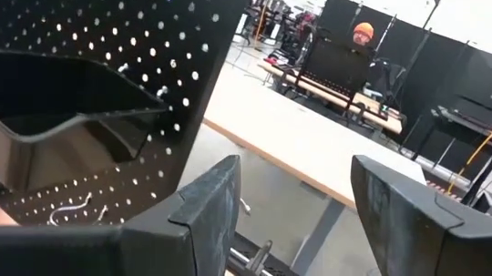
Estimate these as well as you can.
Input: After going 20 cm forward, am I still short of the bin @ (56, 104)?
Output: no
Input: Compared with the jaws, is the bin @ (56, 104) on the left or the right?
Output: Relative to my fingers, the bin @ (56, 104) is on my left.
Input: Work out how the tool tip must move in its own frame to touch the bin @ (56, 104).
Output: In the end effector's own frame, reaching the bin @ (56, 104) takes a move of 19.0 cm to the left, 2.4 cm down and 13.9 cm forward.
